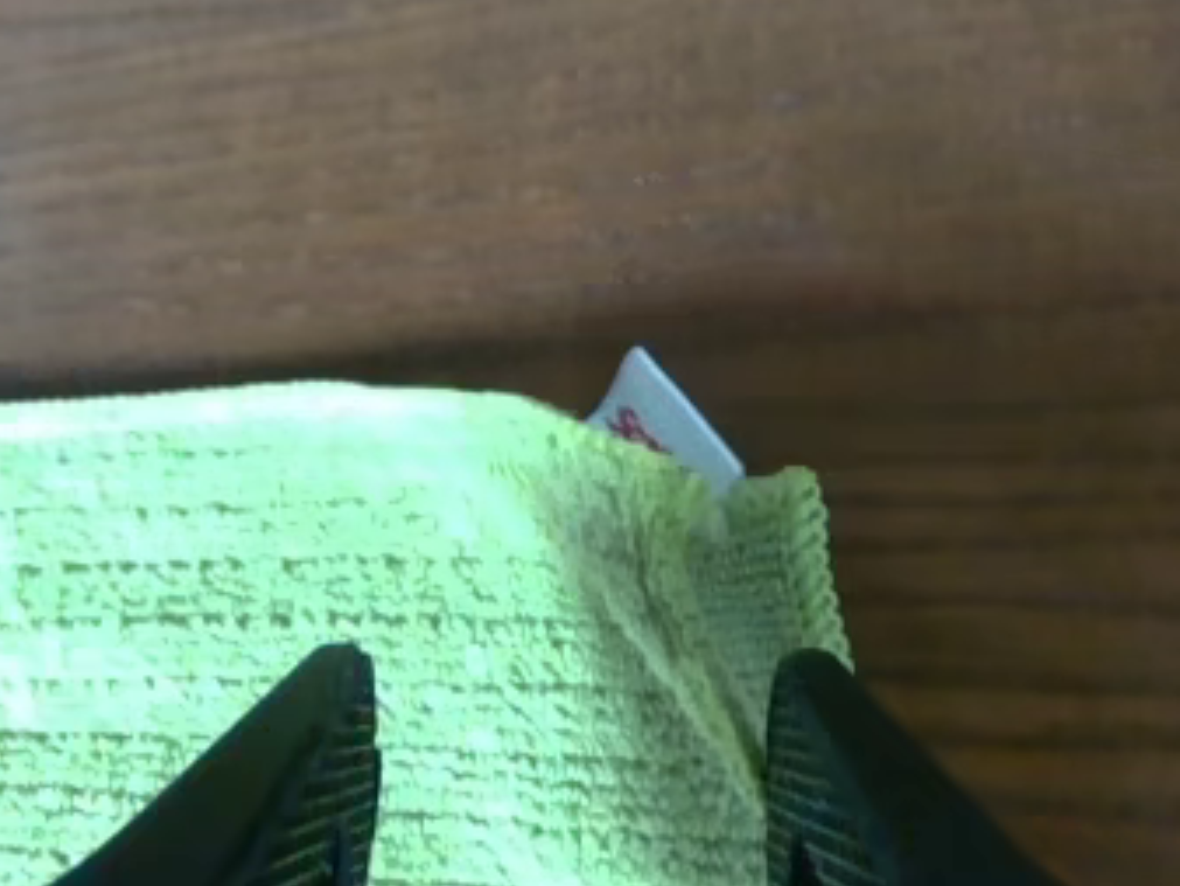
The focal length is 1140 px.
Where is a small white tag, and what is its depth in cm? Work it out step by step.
Pixel: (642, 414)
Edges: (613, 384), (734, 455)
Apparent size = √((734 - 613)² + (455 - 384)²) = 140 px
True size ≈ 1.8 cm
Distance from the camera = focal length · true size / apparent size = 1140 · 1.8 / 140 = 14.7 cm
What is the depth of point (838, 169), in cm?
14.7
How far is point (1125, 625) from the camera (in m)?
0.12
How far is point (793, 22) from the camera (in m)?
0.15
